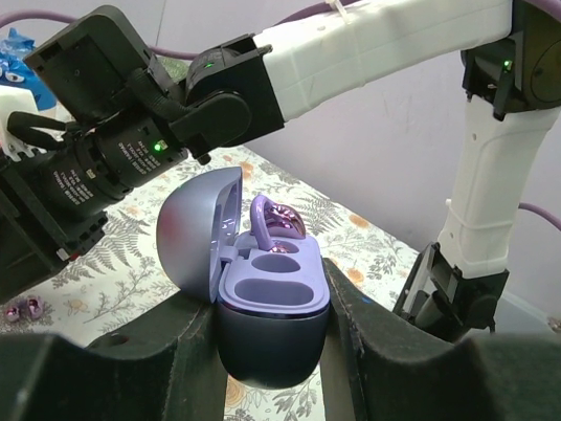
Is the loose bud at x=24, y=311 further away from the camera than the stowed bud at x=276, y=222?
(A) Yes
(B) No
(A)

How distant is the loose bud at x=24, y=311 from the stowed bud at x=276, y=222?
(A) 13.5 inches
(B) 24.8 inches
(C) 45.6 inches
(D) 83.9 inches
(A)

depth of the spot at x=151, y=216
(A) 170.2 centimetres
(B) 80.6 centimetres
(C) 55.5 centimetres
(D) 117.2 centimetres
(C)

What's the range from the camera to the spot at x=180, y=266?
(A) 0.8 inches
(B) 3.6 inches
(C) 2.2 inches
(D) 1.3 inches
(B)

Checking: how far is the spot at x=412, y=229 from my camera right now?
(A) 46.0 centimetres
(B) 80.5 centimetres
(B)

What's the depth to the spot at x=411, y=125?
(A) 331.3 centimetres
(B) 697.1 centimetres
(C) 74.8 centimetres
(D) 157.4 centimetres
(C)

